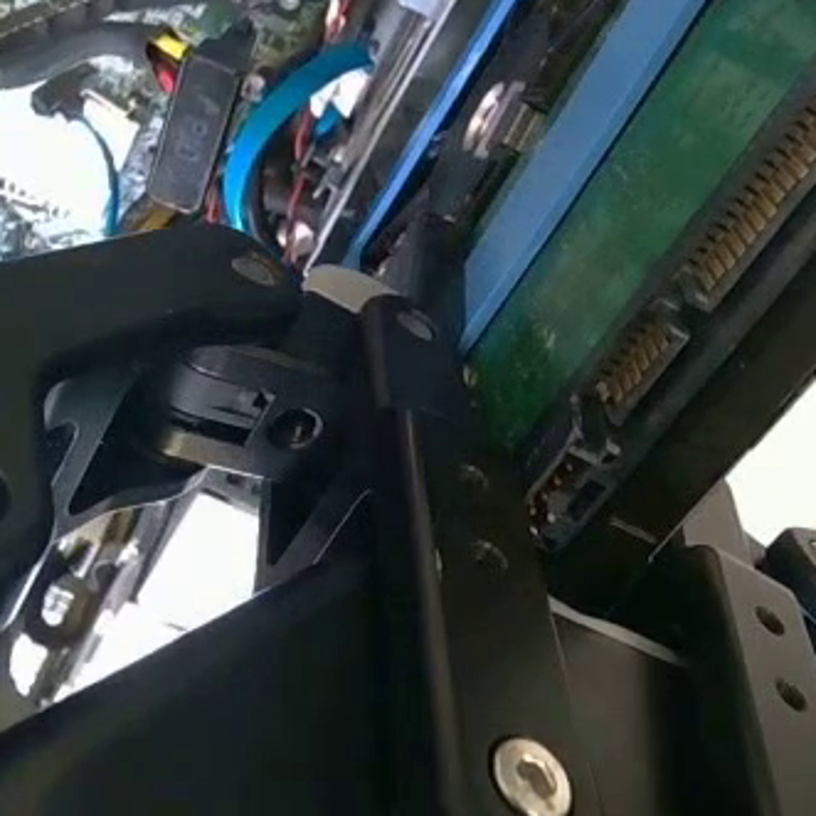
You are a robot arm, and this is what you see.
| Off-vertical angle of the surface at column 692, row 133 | 5° |
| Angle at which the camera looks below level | 54° |
